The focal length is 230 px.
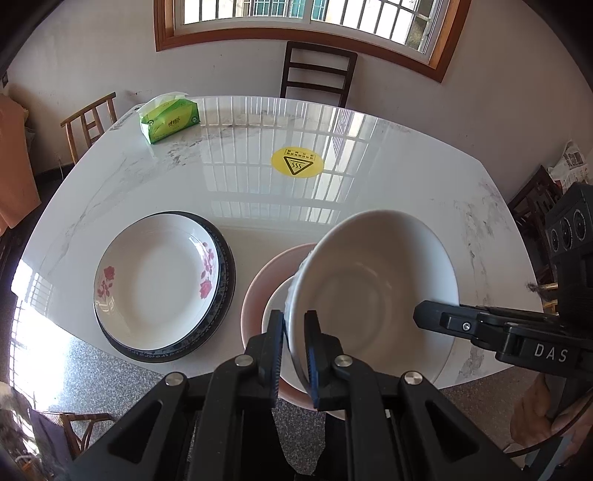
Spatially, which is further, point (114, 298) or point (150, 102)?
point (150, 102)

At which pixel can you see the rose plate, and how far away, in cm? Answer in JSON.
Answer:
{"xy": [152, 281], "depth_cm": 23.7}

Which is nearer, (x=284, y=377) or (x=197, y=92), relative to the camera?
(x=284, y=377)

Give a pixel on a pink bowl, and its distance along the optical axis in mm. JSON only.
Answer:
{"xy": [267, 278], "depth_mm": 191}

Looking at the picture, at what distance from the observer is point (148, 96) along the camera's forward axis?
2.838 feet

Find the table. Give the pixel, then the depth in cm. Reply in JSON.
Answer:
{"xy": [408, 178], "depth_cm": 41.9}

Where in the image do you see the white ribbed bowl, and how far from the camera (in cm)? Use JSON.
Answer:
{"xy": [374, 292], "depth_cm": 15.0}

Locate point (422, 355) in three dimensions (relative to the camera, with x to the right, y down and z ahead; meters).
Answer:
(0.092, 0.071, 0.132)

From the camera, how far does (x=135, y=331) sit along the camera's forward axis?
0.201 metres

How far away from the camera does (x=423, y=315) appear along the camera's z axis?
12.6cm

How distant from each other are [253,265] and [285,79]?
1039 mm

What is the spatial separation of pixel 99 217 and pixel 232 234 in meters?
0.262

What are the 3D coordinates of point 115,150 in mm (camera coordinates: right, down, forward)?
(-432, -259, 385)

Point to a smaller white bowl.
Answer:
(277, 304)

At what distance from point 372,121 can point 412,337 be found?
2.023 ft

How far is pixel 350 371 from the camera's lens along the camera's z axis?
0.222 feet

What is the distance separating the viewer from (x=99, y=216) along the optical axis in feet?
0.951

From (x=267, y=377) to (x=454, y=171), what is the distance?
0.681 meters

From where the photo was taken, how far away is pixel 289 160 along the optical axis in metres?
0.393

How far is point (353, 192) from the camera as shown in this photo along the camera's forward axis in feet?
1.211

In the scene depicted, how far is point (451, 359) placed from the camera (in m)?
0.241

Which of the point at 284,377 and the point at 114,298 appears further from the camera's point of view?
the point at 114,298
